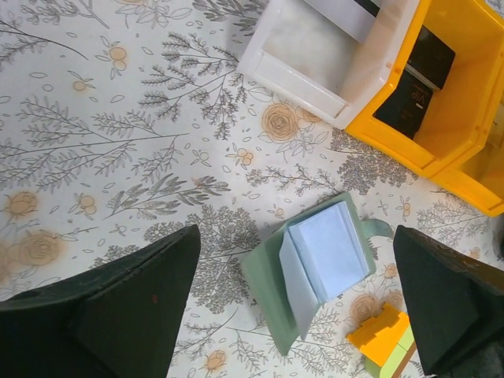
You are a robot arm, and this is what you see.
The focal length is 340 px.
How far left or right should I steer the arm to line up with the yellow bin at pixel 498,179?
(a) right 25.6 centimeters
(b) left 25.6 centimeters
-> (a) right 25.6 centimeters
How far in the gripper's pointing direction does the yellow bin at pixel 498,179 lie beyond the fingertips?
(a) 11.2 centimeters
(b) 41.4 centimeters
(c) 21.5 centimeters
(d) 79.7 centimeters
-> (c) 21.5 centimeters
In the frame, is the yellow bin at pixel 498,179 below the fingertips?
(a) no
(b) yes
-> (a) no
